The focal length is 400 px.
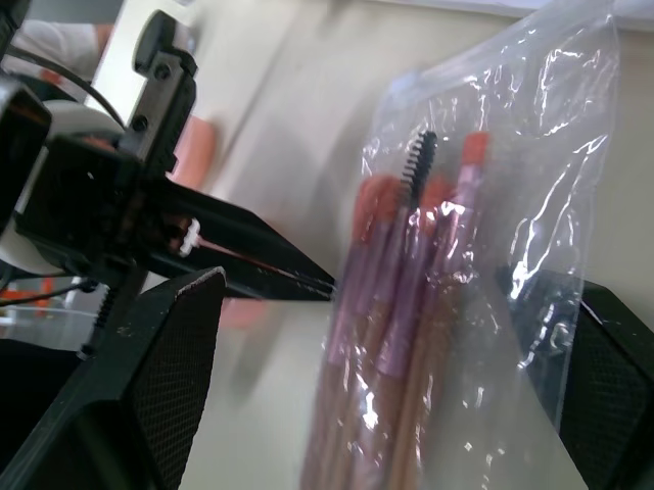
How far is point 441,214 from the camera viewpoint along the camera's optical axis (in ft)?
0.351

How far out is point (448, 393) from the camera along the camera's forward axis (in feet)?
0.322

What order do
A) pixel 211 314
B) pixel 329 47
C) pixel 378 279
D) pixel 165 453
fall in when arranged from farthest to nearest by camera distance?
pixel 329 47 → pixel 378 279 → pixel 211 314 → pixel 165 453

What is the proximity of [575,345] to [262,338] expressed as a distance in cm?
11.8

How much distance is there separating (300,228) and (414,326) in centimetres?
7.4

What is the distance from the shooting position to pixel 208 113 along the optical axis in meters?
0.260

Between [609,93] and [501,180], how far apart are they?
2.9 cm

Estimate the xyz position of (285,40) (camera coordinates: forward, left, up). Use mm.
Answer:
(215, 23, 110)

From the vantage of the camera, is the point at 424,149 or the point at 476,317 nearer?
the point at 476,317

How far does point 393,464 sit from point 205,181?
192 mm

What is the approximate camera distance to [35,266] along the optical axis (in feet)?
0.439

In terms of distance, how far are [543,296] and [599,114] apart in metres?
0.043

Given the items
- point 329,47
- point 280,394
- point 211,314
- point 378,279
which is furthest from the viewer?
point 329,47

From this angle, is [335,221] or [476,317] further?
[335,221]

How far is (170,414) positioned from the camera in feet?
0.217

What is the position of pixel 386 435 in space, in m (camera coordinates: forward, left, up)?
(0.104, -0.015, -0.050)

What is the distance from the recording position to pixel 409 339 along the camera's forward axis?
10.7 centimetres

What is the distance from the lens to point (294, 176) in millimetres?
179

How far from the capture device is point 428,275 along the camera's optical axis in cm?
10.7

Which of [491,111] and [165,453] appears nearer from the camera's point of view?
[165,453]

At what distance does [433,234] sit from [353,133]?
2.66 inches

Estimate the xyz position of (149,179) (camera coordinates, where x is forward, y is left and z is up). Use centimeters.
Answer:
(13.0, 5.8, 2.1)

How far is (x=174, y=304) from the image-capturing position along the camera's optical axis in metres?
0.071
